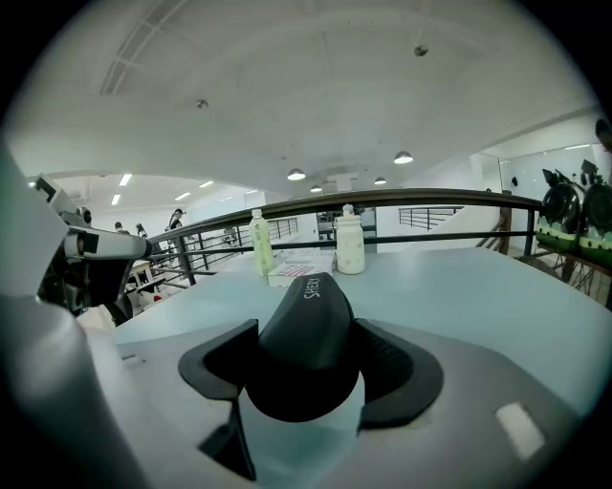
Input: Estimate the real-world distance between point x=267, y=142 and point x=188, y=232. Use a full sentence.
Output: The actual distance between point x=267, y=142 and point x=188, y=232 is close to 4109 mm.
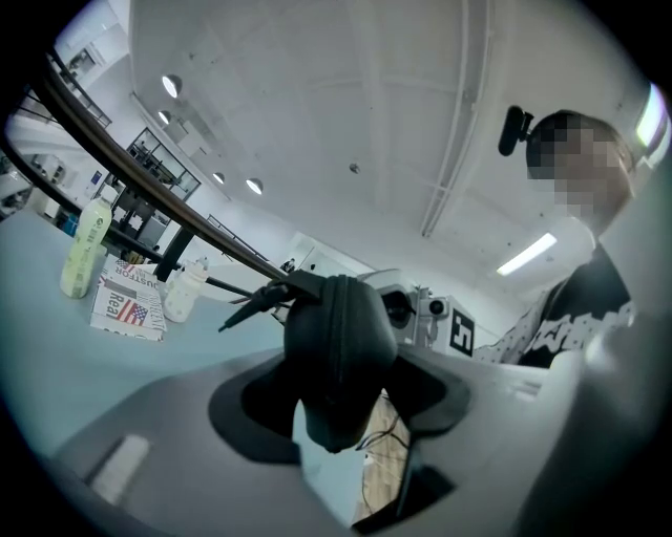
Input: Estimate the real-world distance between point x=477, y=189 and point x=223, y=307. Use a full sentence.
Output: The actual distance between point x=477, y=189 and point x=223, y=307 is close to 3267 mm.
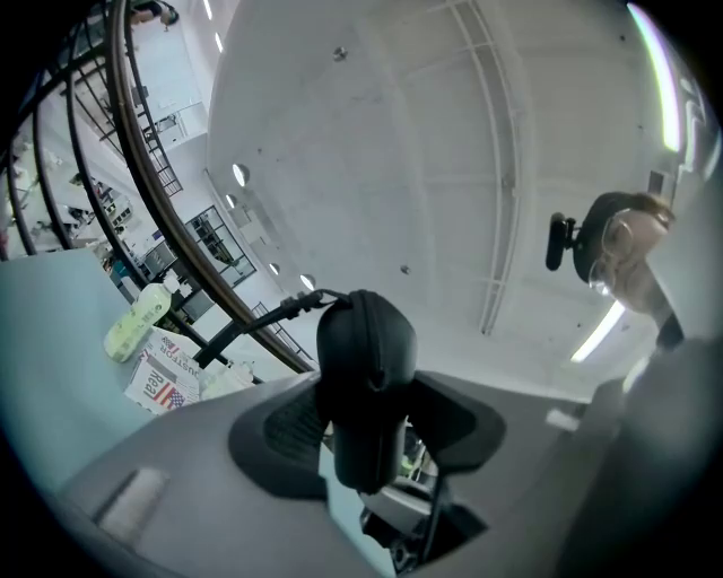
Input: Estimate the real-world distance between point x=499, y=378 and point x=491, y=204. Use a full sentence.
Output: The actual distance between point x=499, y=378 and point x=491, y=204 is close to 3000 mm.
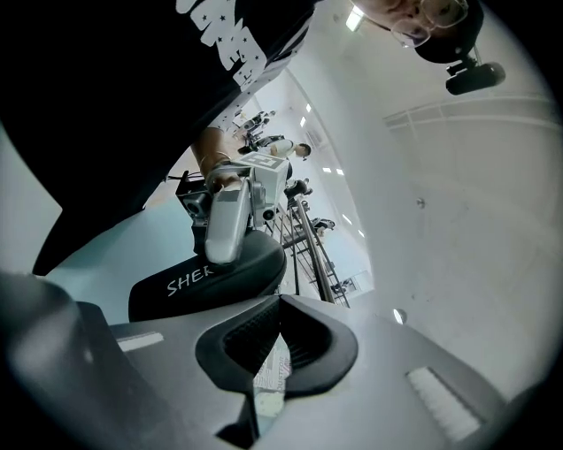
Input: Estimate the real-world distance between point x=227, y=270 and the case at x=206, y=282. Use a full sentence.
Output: The actual distance between point x=227, y=270 and the case at x=206, y=282 is close to 17 mm.
